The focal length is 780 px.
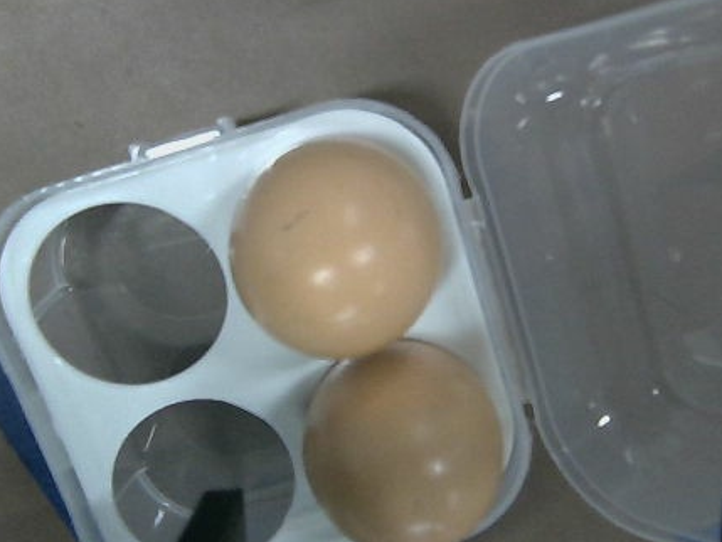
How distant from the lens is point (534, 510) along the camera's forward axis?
0.712 ft

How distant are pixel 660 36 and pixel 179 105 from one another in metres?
0.119

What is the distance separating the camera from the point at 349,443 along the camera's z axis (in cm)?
15.1

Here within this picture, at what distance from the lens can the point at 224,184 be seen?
16.1cm

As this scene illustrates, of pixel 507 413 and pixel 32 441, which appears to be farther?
pixel 32 441

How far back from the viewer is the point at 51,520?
214 mm

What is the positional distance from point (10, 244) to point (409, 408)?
0.089 meters

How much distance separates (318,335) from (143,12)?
96mm

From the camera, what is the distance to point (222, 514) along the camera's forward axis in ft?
0.440

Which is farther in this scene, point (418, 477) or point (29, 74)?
point (29, 74)

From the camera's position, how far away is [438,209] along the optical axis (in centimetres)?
15.9

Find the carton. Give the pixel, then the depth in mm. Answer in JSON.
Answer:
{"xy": [263, 362], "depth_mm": 172}

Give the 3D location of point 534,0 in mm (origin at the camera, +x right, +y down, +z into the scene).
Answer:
(42, -66, 187)

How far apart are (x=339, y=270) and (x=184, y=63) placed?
0.082 metres

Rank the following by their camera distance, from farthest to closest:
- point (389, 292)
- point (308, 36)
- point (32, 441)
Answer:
point (32, 441)
point (308, 36)
point (389, 292)

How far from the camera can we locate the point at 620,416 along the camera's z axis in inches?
8.30

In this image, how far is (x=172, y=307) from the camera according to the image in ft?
0.650

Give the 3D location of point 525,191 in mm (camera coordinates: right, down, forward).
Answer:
(42, -20, 195)
